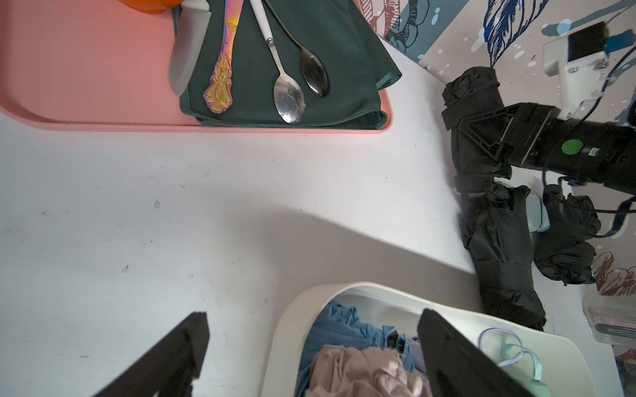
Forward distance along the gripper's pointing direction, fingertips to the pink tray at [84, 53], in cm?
15.1 cm.
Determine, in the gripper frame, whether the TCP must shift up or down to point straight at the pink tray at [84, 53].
Up.
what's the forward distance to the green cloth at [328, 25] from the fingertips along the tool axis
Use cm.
30.0 cm.
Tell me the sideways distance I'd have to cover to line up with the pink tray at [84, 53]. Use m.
0.190 m left.
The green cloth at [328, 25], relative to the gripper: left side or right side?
Right.
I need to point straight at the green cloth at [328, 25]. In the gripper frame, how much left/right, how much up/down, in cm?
1.9 cm right; 14.2 cm up.
